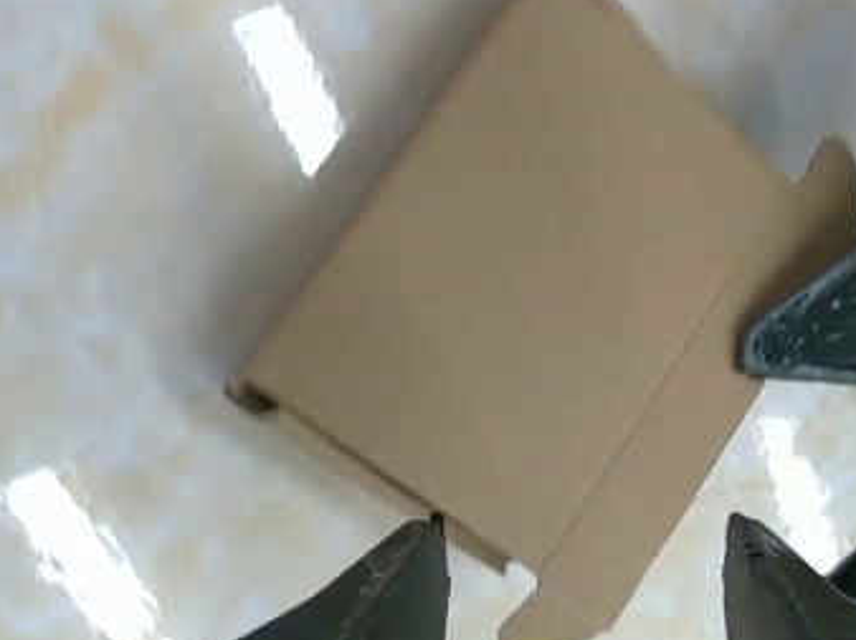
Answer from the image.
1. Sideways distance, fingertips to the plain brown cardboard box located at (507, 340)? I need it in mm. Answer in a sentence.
The lateral offset of the plain brown cardboard box located at (507, 340) from the gripper fingertips is 18 mm left.
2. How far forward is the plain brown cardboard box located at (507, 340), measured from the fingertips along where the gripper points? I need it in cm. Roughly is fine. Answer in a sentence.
The forward distance from the fingertips along the gripper's axis to the plain brown cardboard box located at (507, 340) is 8 cm.
